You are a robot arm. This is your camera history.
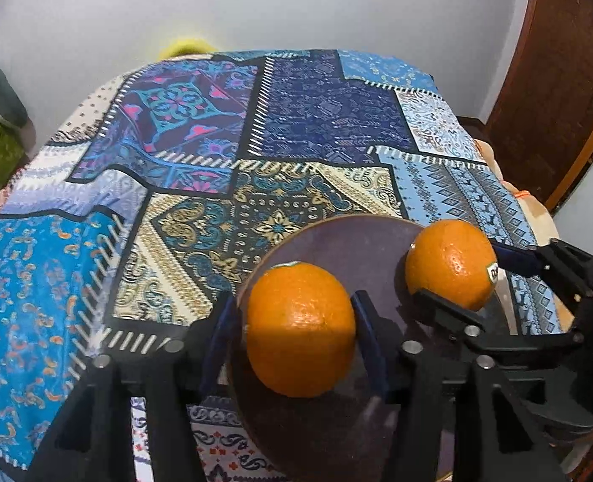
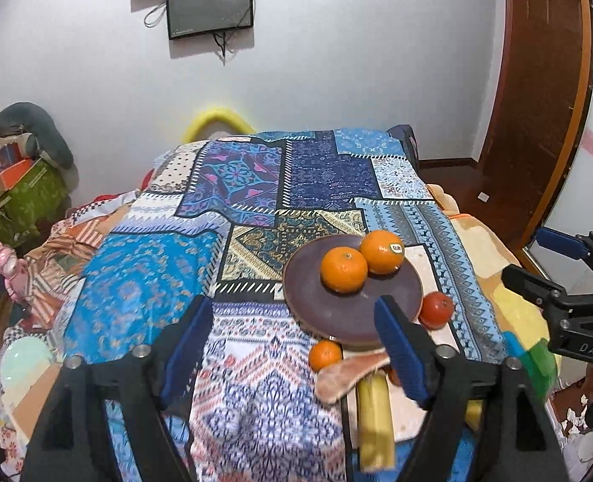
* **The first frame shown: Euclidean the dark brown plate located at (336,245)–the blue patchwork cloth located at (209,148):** 172 millimeters
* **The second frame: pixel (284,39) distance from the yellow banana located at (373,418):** 1406 millimeters
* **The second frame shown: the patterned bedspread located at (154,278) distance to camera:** 319 millimeters
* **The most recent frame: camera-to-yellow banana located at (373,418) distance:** 200 millimeters
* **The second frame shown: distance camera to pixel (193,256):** 375 millimeters
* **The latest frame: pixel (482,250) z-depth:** 397 millimeters
